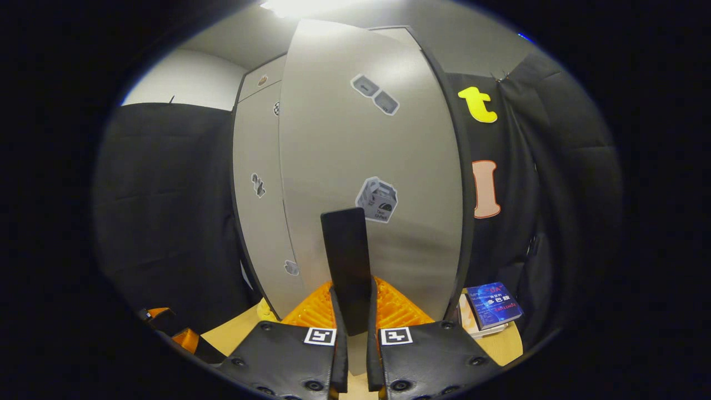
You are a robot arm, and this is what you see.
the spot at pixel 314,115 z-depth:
14 centimetres
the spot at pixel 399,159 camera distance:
13 centimetres
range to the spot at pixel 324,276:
16 centimetres
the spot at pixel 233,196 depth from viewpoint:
18 centimetres
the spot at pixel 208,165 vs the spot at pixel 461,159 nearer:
The spot at pixel 461,159
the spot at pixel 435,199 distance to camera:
13 centimetres
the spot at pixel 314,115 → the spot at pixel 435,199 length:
13 centimetres
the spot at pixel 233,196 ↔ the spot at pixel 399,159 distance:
19 centimetres
